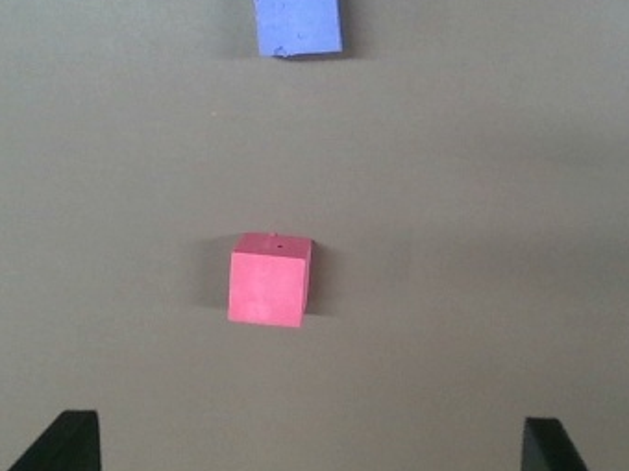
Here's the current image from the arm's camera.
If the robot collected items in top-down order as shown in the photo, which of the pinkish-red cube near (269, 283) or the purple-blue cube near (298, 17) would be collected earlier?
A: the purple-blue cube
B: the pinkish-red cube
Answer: A: the purple-blue cube
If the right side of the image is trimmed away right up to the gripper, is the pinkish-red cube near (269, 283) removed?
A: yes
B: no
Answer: B: no
